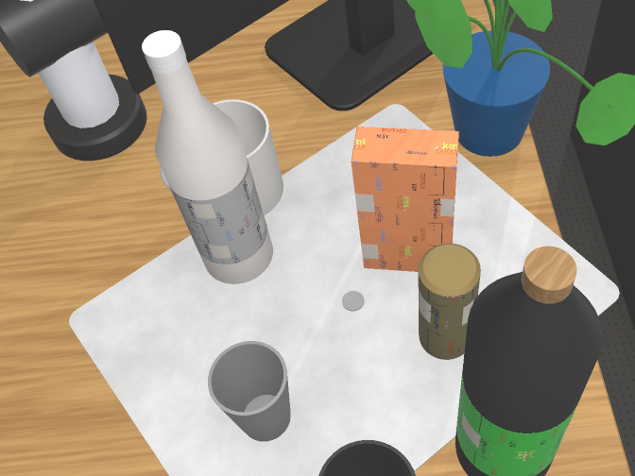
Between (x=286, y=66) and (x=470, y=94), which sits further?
(x=286, y=66)

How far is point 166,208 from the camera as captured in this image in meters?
0.901

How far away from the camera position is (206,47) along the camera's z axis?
0.845m

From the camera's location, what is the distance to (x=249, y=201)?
0.746 meters

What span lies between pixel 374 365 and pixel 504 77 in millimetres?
331

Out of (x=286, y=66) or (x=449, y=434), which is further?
(x=286, y=66)

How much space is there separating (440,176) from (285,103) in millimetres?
350

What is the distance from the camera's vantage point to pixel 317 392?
0.753 metres

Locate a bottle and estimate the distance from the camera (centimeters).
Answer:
(524, 367), 48.2 centimeters

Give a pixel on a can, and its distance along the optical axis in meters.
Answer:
(446,298), 0.652 meters

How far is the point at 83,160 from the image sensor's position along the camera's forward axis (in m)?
0.948

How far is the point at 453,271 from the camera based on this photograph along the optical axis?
656 millimetres

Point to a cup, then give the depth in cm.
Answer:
(252, 388), 74.0 cm

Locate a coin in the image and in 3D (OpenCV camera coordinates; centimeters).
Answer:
(352,300), at (3.6, 6.5, 80.2)

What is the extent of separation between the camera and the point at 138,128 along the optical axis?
955mm

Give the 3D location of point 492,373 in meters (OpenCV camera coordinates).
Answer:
(0.113, 0.087, 0.497)

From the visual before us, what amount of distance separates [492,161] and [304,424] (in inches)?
14.59

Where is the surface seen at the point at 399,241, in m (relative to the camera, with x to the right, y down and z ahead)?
(0.081, 0.003, 0.770)

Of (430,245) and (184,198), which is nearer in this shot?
(184,198)

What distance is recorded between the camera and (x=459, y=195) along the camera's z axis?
86.2 centimetres

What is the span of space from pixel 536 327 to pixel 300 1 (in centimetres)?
73.3
